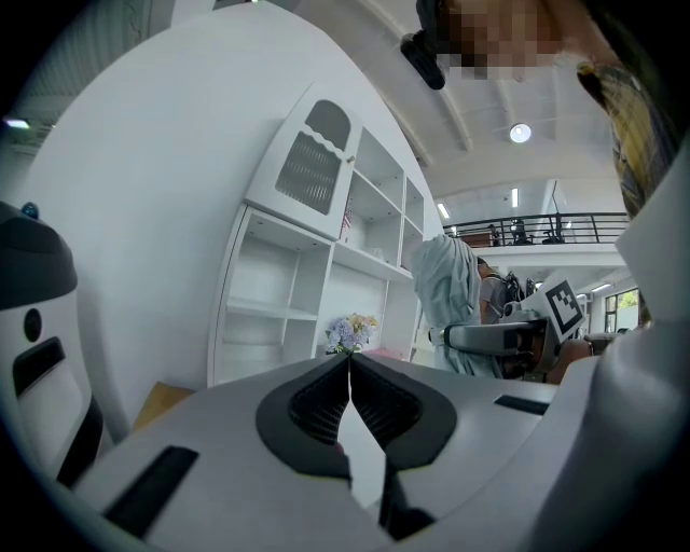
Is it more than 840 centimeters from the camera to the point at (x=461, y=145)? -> no
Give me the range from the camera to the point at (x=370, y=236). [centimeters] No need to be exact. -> Maybe 95 centimeters.
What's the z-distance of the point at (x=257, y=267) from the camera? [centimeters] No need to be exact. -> Estimated at 58 centimeters.
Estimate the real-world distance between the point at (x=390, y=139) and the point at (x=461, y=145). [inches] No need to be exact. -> approx 202 inches
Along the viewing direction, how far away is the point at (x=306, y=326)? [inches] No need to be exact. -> Close to 20 inches.
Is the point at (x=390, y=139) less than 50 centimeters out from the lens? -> no
